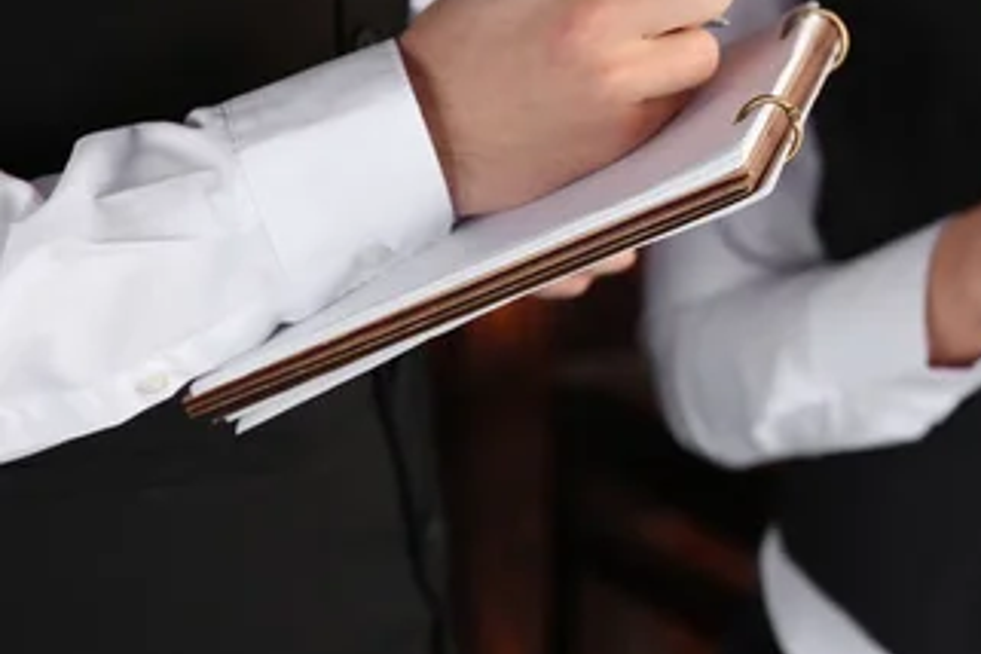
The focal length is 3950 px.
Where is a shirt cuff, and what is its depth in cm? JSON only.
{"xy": [340, 172], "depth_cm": 145.7}
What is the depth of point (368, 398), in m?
1.701
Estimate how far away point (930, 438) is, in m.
1.779
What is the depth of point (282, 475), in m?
1.642
